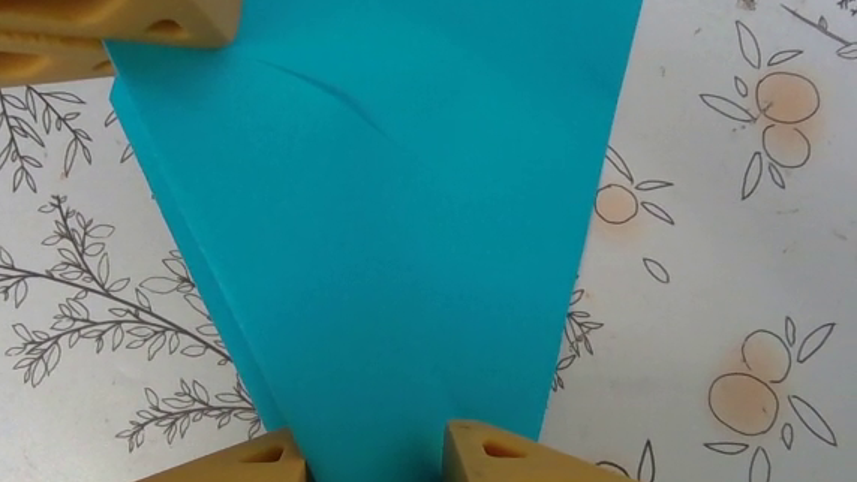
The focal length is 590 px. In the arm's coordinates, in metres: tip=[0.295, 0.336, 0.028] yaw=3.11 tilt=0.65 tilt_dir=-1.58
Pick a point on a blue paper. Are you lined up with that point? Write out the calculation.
Blue paper: pixel (372, 172)
Spot straight below the gripper: (382, 453)
Gap right in the image ≈ -0.001 m
Gap up in the image ≈ 0.046 m
Image right, in the arm's axes = (cos(yaw), sin(yaw)) = (cos(3.11), sin(3.11)) = (-1.000, 0.032)
Image up, in the arm's axes = (-sin(yaw), cos(yaw)) = (-0.032, -1.000)
Move = gap right * image right + gap up * image up = -0.001 * (-1.000, 0.032) + 0.046 * (-0.032, -1.000) = (0.000, -0.046) m
New position = tip + move = (0.295, 0.336) + (0.000, -0.046) = (0.295, 0.290) m
Distance to move = sqrt(0.000^2 + (-0.046)^2) = 0.046 m
Lined up (within 0.02 m)? 0.046 >= 0.02, so no
